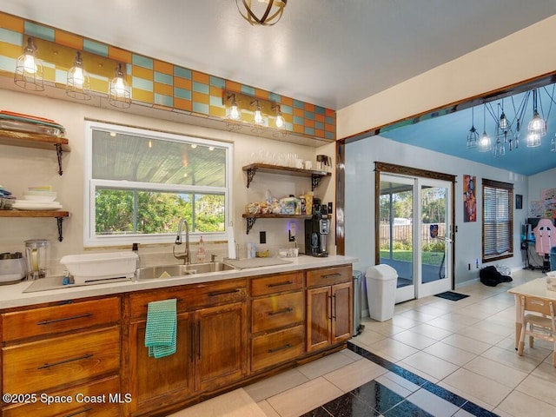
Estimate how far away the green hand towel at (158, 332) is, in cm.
179.5
